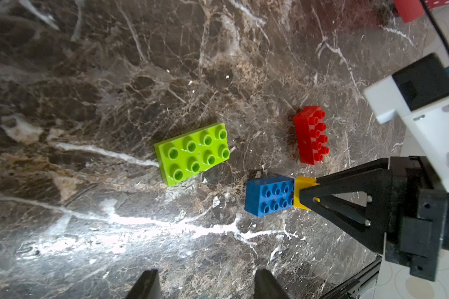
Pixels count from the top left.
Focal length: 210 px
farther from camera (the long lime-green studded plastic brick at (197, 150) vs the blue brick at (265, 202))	The blue brick.
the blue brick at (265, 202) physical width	0.04 meters.
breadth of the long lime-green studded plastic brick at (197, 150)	0.03 meters.
